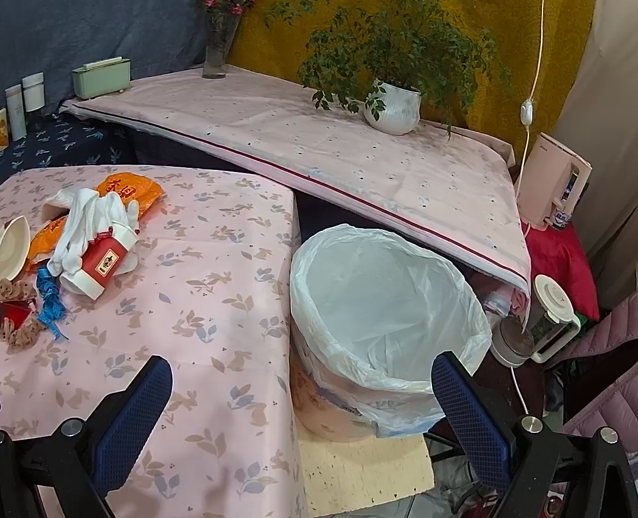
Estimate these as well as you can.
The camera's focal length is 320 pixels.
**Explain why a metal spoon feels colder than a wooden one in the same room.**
Metal conducts heat away from your hand faster than wood does.

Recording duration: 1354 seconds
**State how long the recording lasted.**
The recording lasted 1354 seconds.

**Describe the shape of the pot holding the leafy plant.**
Rounded, like a bowl

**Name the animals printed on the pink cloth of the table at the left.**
No animals; it has a leaf print

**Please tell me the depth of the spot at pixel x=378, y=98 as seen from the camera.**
75.0 centimeters

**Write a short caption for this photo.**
A gripper reaches into a homely room with cloth-covered tables, a leafy plant and assorted household items.

